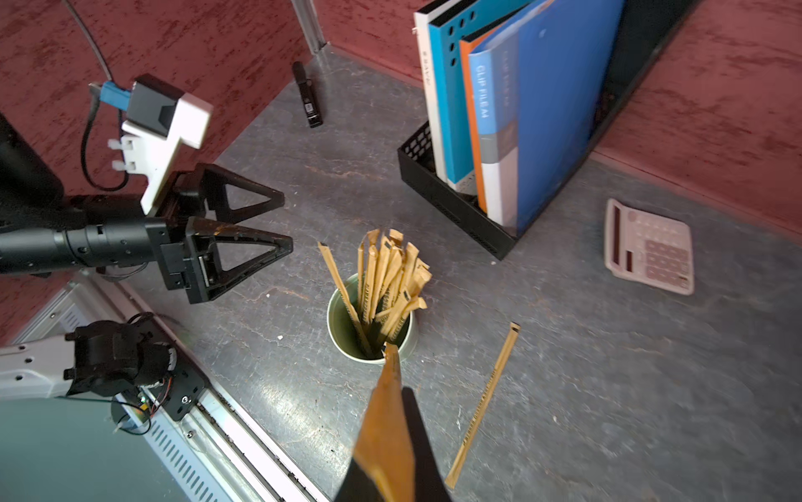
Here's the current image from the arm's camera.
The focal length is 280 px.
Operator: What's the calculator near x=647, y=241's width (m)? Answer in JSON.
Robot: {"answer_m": 0.147}
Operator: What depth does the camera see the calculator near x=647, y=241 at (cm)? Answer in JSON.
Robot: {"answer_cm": 46.3}
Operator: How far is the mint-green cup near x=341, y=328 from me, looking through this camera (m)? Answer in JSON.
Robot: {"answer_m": 0.370}
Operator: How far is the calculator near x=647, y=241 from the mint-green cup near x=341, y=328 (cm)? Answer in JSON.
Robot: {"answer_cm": 50.7}
